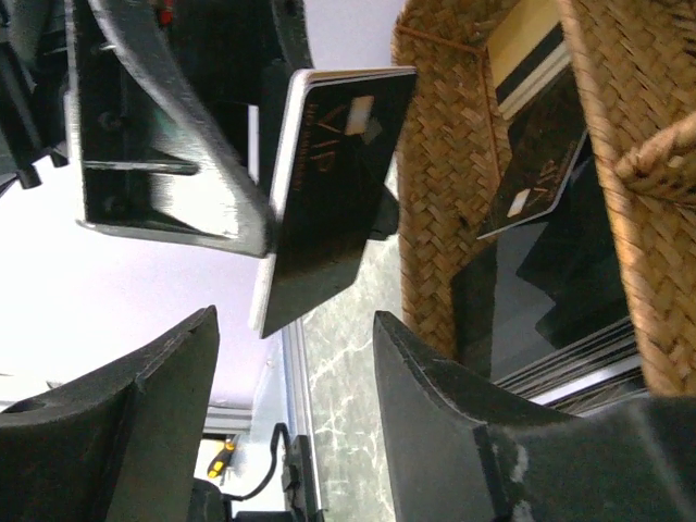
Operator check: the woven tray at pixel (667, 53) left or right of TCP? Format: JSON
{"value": "right"}
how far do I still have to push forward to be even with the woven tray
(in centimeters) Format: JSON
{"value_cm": 6}
